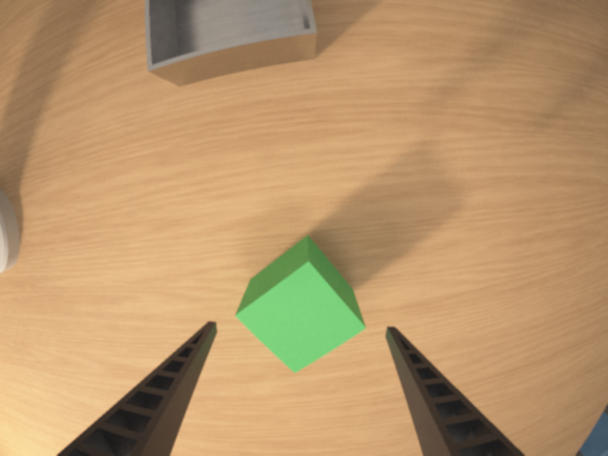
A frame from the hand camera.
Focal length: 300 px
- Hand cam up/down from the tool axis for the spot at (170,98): up
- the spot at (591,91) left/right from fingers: right: 27cm
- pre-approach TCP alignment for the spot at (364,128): right: 4cm, up: 9cm
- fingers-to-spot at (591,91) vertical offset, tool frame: up: 16cm
